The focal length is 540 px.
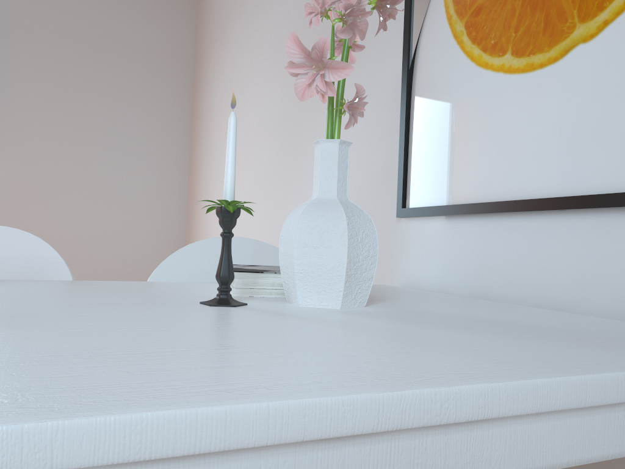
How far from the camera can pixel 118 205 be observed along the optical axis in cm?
319

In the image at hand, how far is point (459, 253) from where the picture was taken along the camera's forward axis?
1.11 m

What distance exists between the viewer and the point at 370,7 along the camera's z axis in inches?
58.2

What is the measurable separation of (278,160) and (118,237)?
5.09ft

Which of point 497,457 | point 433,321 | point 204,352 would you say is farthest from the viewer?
point 433,321

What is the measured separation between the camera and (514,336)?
0.57m

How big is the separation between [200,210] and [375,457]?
280 centimetres

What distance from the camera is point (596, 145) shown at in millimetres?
830

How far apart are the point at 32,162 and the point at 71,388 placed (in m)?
3.05

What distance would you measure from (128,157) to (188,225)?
0.53 meters

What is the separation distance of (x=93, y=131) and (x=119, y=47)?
1.74 ft

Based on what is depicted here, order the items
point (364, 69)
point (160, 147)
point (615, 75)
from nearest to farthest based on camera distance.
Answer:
1. point (615, 75)
2. point (364, 69)
3. point (160, 147)

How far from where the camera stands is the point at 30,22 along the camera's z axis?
3009 mm

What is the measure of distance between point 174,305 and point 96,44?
290 centimetres

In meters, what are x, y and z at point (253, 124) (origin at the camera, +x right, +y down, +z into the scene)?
(-0.18, -0.44, 2.31)

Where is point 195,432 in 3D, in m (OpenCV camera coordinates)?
(-0.05, 0.10, 0.28)

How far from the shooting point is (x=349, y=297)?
2.47 feet

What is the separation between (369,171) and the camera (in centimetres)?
144

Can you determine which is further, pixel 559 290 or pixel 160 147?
pixel 160 147

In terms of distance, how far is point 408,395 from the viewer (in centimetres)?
33

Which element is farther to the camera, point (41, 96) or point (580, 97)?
point (41, 96)

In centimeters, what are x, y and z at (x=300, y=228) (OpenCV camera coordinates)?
(1, 0, 75)

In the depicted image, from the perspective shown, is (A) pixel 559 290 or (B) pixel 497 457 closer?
(B) pixel 497 457
